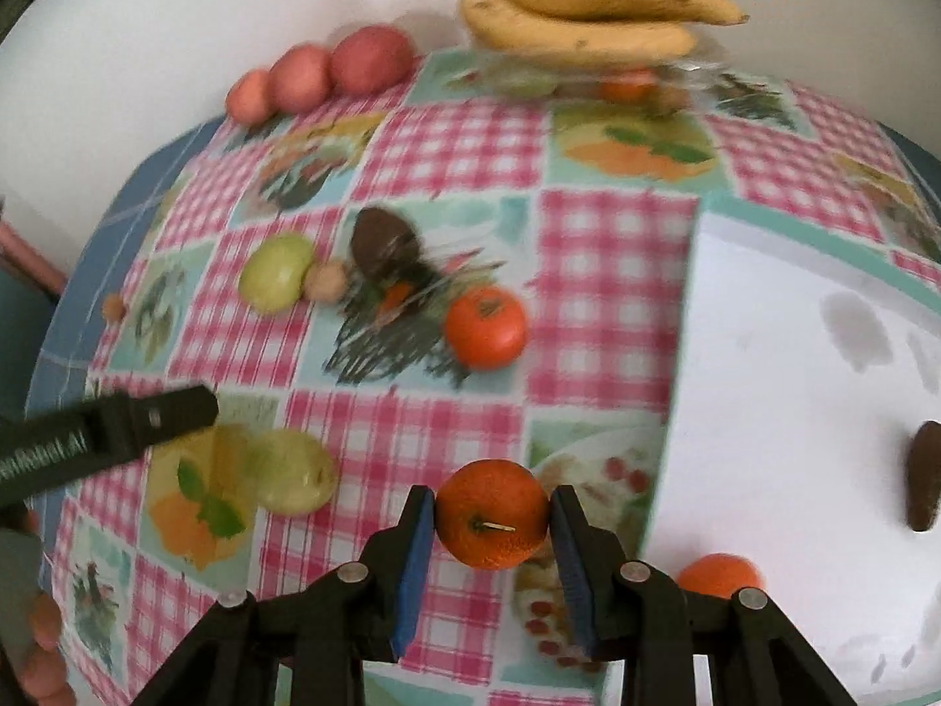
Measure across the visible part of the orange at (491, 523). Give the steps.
Real span: about 3.4 cm
Edges: (490, 569), (493, 459)
Span in the image = sqrt((493 - 490)^2 + (569 - 459)^2) = 110 px
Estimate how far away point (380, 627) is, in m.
0.063
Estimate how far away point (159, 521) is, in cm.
18.7
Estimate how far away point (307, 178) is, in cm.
25.4
